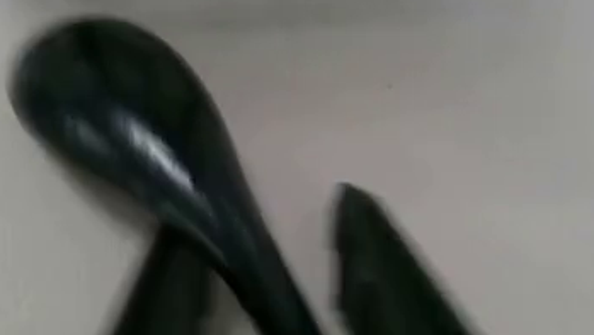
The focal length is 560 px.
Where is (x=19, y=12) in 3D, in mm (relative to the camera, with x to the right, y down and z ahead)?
(-69, -38, 134)

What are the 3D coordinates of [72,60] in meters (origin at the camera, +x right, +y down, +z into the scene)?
(-0.045, -0.021, 0.109)

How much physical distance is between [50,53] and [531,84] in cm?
10.7

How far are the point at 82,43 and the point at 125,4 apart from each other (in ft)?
0.100

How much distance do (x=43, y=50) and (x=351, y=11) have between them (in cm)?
7.2

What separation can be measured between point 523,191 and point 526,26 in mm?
43

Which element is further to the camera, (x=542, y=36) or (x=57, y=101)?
(x=542, y=36)

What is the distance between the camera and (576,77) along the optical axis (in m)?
0.139

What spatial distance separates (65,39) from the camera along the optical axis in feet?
0.364

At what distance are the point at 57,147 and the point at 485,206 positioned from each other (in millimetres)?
91

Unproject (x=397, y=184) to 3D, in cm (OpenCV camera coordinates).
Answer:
(2.1, 0.4, 12.5)

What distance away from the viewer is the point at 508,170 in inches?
5.02

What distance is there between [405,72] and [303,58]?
2.4cm

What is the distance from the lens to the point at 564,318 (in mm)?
116

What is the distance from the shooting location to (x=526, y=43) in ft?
0.463

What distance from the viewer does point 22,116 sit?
114 mm

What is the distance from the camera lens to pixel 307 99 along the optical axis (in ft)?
0.430

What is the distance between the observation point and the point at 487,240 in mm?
121

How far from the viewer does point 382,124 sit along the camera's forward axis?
0.130 metres

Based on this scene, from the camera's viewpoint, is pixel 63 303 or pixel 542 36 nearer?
pixel 63 303
